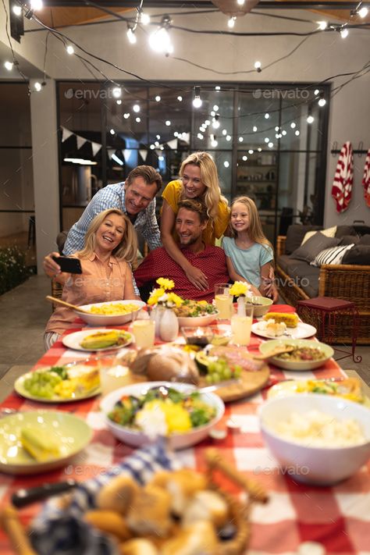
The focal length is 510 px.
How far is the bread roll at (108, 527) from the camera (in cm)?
65.9
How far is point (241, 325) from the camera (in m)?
1.81
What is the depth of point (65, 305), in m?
2.08
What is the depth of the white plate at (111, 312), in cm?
209.0
